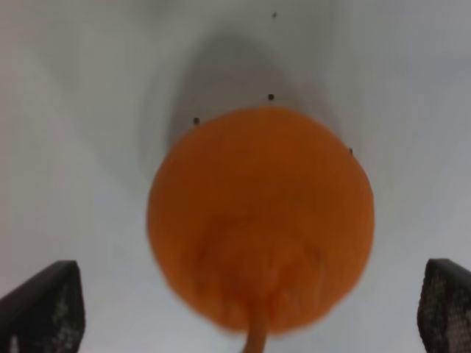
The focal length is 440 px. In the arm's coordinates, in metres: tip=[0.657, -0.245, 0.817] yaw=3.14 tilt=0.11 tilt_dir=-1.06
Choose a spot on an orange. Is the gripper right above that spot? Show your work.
Orange: pixel (260, 216)
Where the gripper would land: (251, 271)
Error right in the image ≈ 0.003 m
Error up in the image ≈ 0.013 m
Image right, in the arm's axes = (cos(yaw), sin(yaw)) = (cos(3.14), sin(3.14)) = (-1.000, 0.002)
Image up, in the arm's axes = (-sin(yaw), cos(yaw)) = (-0.002, -1.000)
Move = error right × image right + error up × image up = 0.003 × (-1.000, 0.002) + 0.013 × (-0.002, -1.000) = (-0.003, -0.013) m
Target = tip + move = (0.657, -0.245) + (-0.003, -0.013) = (0.654, -0.258) m
Length of the move = √((-0.003)² + (-0.013)²) = 0.013 m
Lined up (within 0.02 m)? 0.013 < 0.02, so yes
